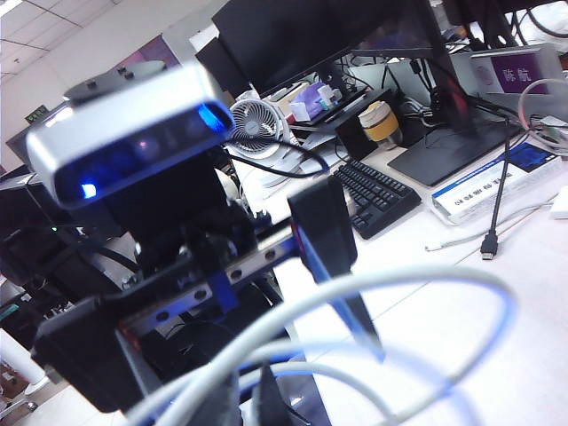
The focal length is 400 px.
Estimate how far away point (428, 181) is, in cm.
81.5
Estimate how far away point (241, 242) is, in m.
0.214
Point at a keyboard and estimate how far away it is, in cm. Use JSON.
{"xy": [383, 200], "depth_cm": 80.6}
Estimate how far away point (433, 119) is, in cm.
101.6
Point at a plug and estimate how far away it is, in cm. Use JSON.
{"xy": [490, 244], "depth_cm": 57.1}
